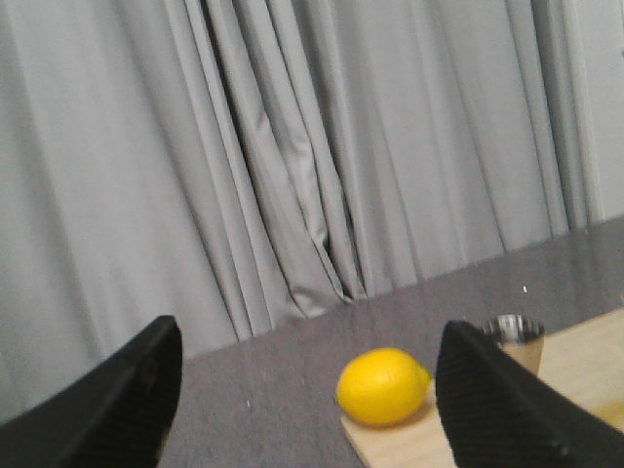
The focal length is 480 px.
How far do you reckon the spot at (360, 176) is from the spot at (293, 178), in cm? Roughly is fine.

12

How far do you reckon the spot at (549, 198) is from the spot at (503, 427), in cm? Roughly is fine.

97

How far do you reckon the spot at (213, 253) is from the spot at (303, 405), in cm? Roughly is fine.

30

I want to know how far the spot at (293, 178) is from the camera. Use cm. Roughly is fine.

77

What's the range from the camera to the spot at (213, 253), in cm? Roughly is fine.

77

